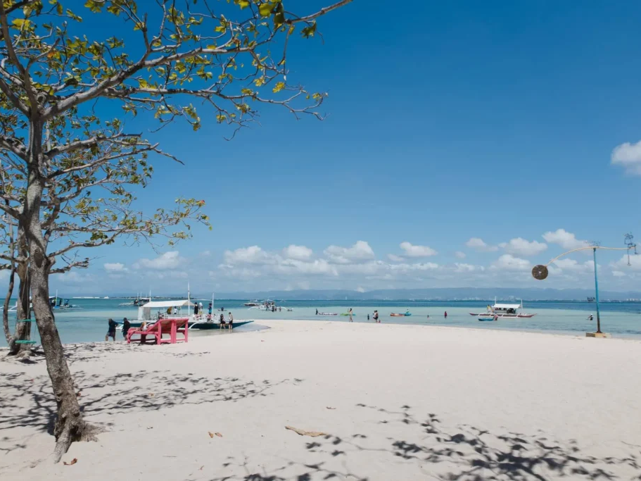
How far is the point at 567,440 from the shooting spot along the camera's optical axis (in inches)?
222

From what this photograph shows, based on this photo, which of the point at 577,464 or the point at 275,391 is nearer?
the point at 577,464

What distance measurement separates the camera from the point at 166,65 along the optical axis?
640cm

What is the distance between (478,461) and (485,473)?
345 millimetres

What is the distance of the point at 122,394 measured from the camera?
27.2ft

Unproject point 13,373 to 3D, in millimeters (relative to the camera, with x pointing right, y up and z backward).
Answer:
(-7597, -3304, -10466)

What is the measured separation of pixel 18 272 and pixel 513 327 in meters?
40.8

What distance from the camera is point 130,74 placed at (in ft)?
18.2

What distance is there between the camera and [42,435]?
584cm

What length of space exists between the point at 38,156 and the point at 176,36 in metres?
2.50

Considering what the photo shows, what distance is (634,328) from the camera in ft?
135

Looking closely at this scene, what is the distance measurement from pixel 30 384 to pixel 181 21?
8358 mm

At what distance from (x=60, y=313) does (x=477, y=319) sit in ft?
215

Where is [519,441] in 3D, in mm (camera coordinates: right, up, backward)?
(2763, -2787, -5590)

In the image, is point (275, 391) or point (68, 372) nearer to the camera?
point (68, 372)

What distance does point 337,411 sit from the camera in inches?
275

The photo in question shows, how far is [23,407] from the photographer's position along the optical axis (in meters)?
7.28

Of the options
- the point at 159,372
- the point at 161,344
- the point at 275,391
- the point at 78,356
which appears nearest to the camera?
the point at 275,391

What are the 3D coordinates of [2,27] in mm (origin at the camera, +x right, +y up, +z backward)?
(-3410, 2283, -4536)

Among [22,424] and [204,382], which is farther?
[204,382]

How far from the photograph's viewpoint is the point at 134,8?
5.27 m

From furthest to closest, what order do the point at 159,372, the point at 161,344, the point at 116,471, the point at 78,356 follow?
the point at 161,344, the point at 78,356, the point at 159,372, the point at 116,471

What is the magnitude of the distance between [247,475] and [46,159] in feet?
17.9
